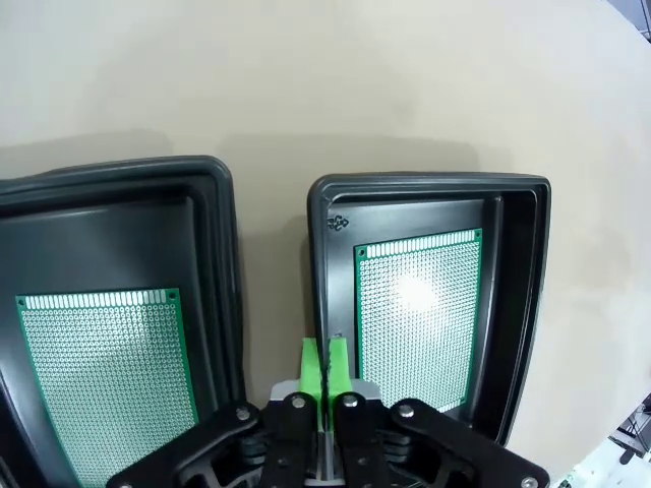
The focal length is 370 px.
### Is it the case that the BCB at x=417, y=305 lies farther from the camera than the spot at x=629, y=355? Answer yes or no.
no

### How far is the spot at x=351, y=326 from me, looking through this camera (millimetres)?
176 mm

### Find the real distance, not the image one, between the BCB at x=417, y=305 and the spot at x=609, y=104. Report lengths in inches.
11.2 in

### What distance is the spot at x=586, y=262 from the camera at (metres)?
0.262 m

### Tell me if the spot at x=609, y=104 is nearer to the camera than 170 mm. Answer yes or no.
no

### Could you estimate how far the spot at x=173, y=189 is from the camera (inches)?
5.0 in

